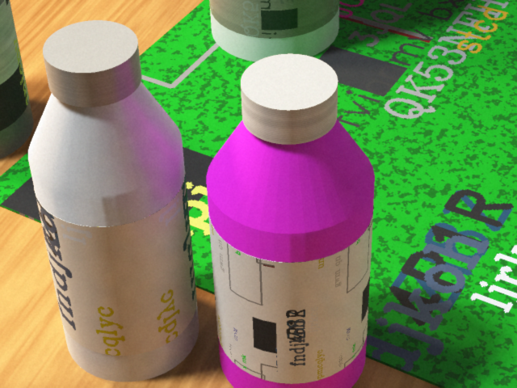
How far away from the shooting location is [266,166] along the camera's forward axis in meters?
0.349

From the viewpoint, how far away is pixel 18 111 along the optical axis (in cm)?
52.3

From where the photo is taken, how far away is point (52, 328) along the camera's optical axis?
0.443 meters

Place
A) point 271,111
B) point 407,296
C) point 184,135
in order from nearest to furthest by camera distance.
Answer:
1. point 271,111
2. point 407,296
3. point 184,135

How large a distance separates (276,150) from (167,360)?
113 millimetres

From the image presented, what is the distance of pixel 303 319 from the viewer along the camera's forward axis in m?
0.376

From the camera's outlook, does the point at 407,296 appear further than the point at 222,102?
No

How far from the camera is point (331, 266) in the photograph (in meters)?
0.364

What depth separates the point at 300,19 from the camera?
562mm

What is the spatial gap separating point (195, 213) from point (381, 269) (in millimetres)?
86

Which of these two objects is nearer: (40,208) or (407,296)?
(40,208)

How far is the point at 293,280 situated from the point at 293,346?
0.104 feet

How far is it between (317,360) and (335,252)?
0.049m

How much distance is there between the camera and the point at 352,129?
0.532 m

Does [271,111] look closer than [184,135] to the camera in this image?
Yes

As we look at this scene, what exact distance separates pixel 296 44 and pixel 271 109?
240 mm

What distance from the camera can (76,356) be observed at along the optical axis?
16.74 inches

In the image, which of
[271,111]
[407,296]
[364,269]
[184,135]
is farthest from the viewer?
[184,135]

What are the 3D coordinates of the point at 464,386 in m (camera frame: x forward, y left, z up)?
(0.414, -0.076, -0.071)

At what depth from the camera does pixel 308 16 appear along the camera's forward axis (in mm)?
563

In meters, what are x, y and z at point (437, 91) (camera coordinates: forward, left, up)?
(0.553, -0.088, 0.050)

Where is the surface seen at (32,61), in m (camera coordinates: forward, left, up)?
(0.586, 0.118, 0.069)

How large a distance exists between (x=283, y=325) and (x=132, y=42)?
0.106 meters
